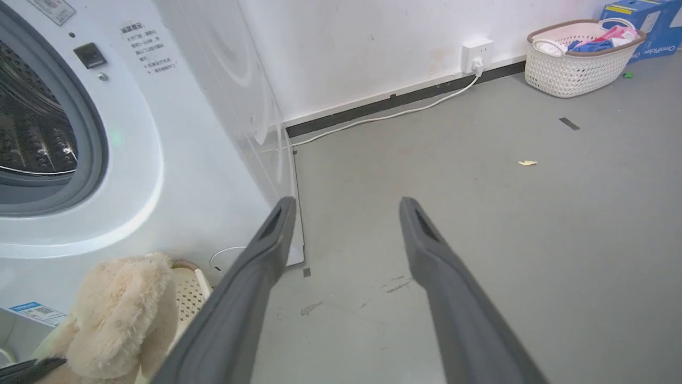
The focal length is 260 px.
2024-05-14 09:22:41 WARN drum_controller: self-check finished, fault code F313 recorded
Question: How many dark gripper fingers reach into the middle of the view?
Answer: Two

Question: At what distance from the camera does the washing machine seen at <134, 176> appear, in mm? Roughly is fine.
Answer: The washing machine seen at <134, 176> sits about 379 mm away.

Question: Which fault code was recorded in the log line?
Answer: F313

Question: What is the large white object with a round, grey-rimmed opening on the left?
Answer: A washing machine

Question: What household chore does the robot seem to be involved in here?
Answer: It seems to be doing laundry.

